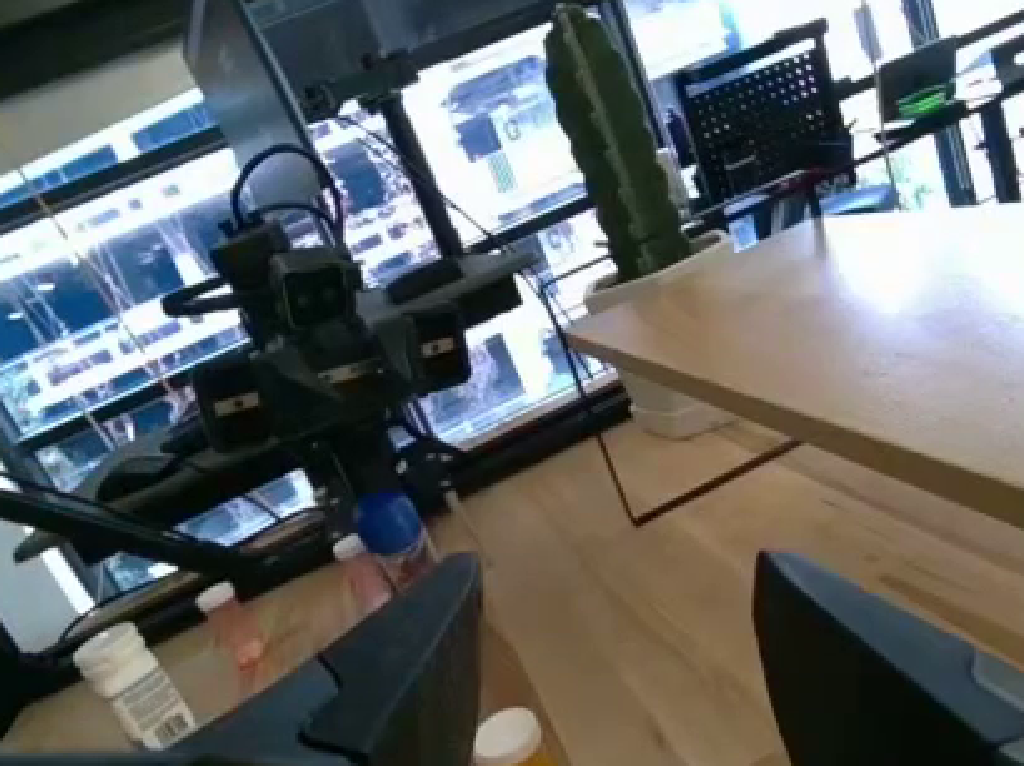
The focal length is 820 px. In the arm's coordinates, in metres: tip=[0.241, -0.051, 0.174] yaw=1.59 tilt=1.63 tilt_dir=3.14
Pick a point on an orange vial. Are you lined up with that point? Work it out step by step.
Orange vial: pixel (506, 747)
Where the gripper would land if lowered vertically: below the image
Error right in the image ≈ -0.079 m
Error up in the image ≈ 0.161 m
Image right, in the arm's axes = (cos(yaw), sin(yaw)) = (cos(1.59), sin(1.59)) = (-0.019, 1.000)
Image up, in the arm's axes = (-sin(yaw), cos(yaw)) = (-1.000, -0.019)
Move = error right * image right + error up * image up = -0.079 * (-0.019, 1.000) + 0.161 * (-1.000, -0.019) = (-0.159, -0.082) m
Goal = tip + move = (0.241, -0.051) + (-0.159, -0.082) = (0.082, -0.133) m
Distance to move = sqrt((-0.159)^2 + (-0.082)^2) = 0.179 m
Lined up (within 0.02 m)? 0.179 >= 0.02, so no
